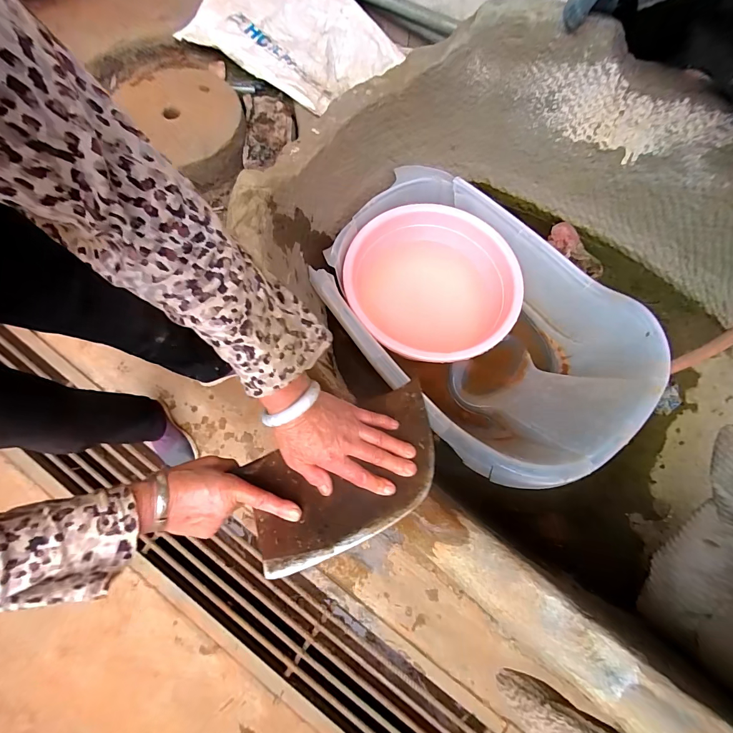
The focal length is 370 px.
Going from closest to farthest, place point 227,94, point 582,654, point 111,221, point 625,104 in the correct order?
point 111,221
point 582,654
point 625,104
point 227,94

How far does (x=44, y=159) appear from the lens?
0.189 meters

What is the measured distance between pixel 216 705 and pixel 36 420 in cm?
84.7

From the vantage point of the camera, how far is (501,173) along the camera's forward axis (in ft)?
3.022

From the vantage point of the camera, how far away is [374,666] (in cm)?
97.1

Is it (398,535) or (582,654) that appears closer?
(582,654)

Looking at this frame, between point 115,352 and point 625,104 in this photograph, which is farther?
point 115,352

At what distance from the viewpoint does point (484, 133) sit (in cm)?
83.8

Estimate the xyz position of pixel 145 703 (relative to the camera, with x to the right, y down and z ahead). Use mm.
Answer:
(-553, 843, 921)

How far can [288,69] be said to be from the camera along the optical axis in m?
1.068

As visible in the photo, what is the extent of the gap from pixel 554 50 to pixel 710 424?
2.924 feet

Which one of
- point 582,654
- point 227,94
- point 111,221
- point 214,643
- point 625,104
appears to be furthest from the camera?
point 227,94

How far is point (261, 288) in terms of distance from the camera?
1.081 feet

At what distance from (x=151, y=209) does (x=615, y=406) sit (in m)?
0.753

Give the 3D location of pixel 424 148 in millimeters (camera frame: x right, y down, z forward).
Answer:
(138, -514, 870)

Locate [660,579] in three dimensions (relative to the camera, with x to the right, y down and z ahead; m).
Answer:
(0.523, 0.379, 0.656)

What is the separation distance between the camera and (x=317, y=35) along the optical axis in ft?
3.683

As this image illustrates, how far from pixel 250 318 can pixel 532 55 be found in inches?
30.01

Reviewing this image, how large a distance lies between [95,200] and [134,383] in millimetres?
1065

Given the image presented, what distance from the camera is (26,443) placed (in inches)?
23.03

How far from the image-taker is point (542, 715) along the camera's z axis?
49.9cm

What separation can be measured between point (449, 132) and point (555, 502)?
872mm

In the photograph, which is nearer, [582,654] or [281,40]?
[582,654]
